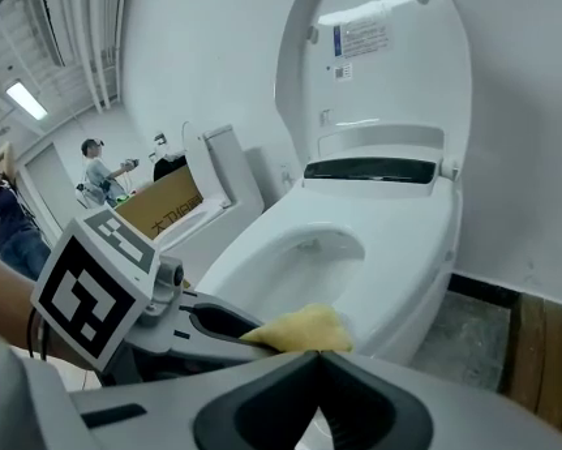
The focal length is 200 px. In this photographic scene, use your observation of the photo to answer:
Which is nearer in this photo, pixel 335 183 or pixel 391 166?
pixel 391 166

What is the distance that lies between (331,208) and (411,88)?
282mm

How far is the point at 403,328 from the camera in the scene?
0.577ft

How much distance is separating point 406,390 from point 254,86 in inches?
38.31

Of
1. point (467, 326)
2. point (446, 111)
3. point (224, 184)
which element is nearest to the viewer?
point (446, 111)

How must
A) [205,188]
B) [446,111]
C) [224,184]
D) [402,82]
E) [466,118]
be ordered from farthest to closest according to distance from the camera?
[205,188], [224,184], [402,82], [446,111], [466,118]

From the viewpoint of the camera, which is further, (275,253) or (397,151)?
(275,253)

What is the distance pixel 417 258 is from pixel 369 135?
0.32m

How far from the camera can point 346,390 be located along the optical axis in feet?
0.21

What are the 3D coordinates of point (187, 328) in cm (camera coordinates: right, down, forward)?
(-7.3, 7.4, 13.2)

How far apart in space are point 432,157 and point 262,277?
0.42 meters

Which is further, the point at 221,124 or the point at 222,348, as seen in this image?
the point at 221,124

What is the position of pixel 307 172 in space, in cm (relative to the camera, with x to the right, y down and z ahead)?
(6.1, -12.8, 48.1)

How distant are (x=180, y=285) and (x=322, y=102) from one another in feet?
1.62

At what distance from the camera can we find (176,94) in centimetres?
132.4

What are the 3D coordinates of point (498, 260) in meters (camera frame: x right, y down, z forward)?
(0.626, 0.077, 0.358)

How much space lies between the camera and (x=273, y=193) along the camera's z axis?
1.06 metres

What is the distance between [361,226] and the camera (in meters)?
0.32

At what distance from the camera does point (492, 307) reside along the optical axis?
1.273ft

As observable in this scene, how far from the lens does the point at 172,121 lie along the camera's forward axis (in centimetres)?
162.0

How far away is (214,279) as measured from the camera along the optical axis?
1.178ft

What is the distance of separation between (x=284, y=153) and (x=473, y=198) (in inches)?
28.17

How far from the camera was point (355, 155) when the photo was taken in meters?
0.39
